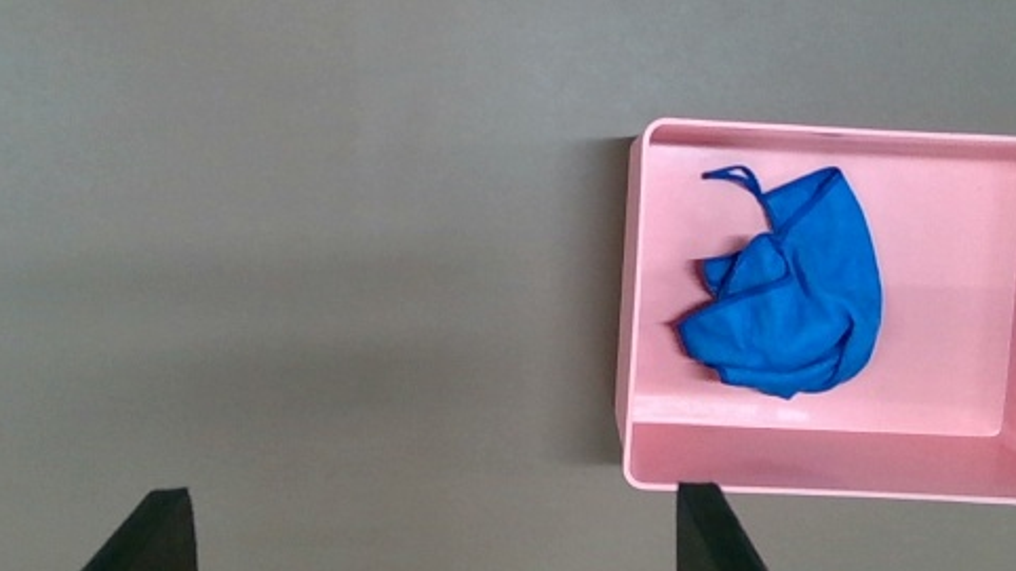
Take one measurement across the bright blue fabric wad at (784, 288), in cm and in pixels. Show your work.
True size: about 16.2 cm
Endpoints: (767, 392), (803, 178)
Size in pixels = sqrt((803 - 767)^2 + (392 - 178)^2) = 217 px
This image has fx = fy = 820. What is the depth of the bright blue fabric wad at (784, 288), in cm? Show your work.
Depth = focal length * true size / size in pixels = 820 * 16.2 / 217 = 61.2 cm
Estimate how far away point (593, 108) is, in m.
0.62
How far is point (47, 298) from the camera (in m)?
0.63
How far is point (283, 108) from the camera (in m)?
0.62
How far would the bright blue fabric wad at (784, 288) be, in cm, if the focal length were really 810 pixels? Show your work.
Depth = focal length * true size / size in pixels = 810 * 16.2 / 217 = 60.5 cm
